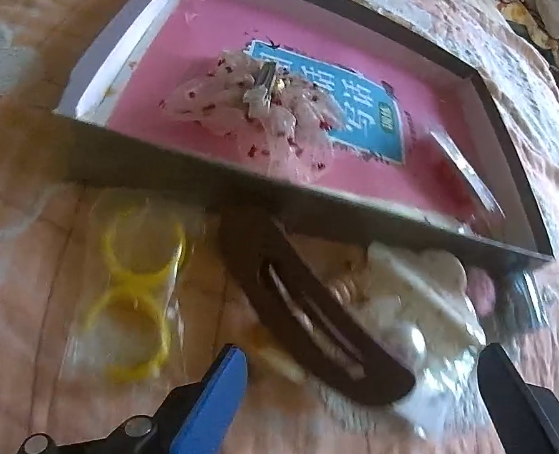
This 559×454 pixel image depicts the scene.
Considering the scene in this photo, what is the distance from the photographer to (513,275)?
21.7cm

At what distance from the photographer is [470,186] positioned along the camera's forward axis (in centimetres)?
24.1

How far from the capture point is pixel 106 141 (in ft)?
0.459

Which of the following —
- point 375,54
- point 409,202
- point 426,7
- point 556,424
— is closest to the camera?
point 556,424

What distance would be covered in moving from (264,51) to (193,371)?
0.719 ft

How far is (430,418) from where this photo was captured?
171 mm

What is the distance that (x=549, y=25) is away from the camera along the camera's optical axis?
124.0 cm

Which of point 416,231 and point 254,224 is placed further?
point 416,231

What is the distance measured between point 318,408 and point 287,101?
0.503 feet

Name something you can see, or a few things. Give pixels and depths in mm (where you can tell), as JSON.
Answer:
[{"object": "long brown hair clip", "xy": [311, 313], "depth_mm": 147}, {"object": "shallow box", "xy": [261, 197], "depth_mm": 167}, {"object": "blue card", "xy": [355, 106], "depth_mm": 263}, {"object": "clear bag", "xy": [133, 294]}, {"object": "frilly pink hair bow", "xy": [243, 101], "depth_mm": 186}]

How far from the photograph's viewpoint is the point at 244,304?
0.170 meters

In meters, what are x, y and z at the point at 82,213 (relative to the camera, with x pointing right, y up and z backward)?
(-0.090, 0.007, -0.158)

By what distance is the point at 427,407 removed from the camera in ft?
0.569

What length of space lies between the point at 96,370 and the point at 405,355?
5.02 inches

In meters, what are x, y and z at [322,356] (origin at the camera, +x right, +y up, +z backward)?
(0.016, -0.052, -0.147)

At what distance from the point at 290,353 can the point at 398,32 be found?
0.997ft

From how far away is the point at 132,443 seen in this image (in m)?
0.069

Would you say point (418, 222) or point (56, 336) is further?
point (418, 222)
